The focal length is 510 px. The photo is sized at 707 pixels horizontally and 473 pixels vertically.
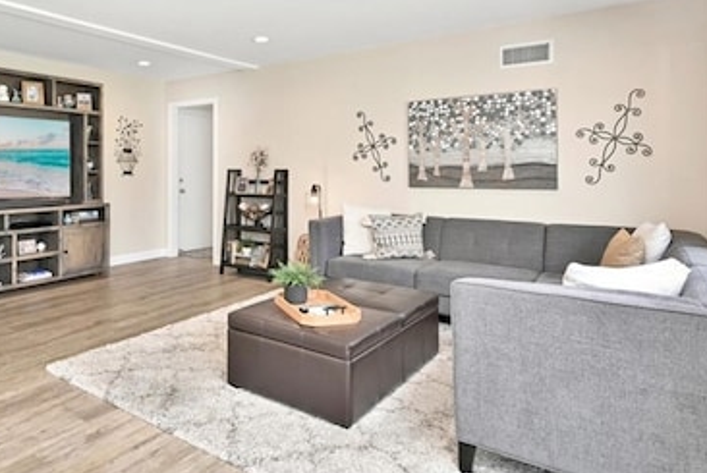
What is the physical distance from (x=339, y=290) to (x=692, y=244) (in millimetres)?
2003

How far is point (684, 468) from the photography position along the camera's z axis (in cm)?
184

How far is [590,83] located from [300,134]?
8.74 feet

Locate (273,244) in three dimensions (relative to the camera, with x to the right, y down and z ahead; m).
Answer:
(-0.92, 0.07, 5.52)

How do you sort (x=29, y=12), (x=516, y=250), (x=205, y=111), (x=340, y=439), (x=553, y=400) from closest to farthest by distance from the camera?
(x=553, y=400)
(x=340, y=439)
(x=29, y=12)
(x=516, y=250)
(x=205, y=111)

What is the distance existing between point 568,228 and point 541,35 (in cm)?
154

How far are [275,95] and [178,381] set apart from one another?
366cm

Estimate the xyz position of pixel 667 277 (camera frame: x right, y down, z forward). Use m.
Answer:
(1.19, 0.13, 2.32)

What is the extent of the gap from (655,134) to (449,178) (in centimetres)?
147

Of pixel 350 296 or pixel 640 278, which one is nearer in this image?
pixel 640 278

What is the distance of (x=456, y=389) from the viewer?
2.10 meters

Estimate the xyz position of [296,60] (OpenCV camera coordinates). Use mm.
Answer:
(-644, -1931, 5331)

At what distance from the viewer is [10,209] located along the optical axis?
14.3ft

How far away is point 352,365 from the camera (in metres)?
2.43

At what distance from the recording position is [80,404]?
2.44 meters

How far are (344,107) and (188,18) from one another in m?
1.95

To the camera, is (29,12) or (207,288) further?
(207,288)

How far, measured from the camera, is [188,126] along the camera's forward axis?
668cm

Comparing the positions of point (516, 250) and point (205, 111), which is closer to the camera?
point (516, 250)

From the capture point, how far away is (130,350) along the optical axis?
10.3 feet

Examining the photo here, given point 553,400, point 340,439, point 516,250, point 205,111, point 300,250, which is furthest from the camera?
point 205,111

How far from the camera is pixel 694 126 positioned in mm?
3947

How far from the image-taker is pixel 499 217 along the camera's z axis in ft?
15.2
